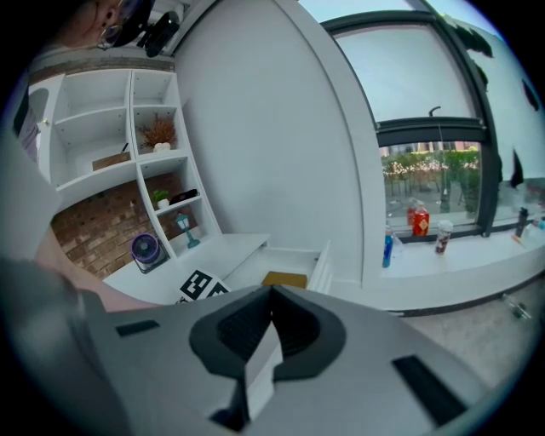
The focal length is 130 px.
> At what distance from the camera does pixel (285,173) appear?
a: 27 centimetres
b: 56 centimetres
c: 39 centimetres
d: 80 centimetres
b: 56 centimetres
> Please determine how far apart pixel (185,120) and pixel (312,197) are.
a: 69 centimetres
b: 106 centimetres
b: 106 centimetres
> Which is closest to the camera between pixel (356,283) and pixel (269,290)?
a: pixel (269,290)
b: pixel (356,283)
a: pixel (269,290)
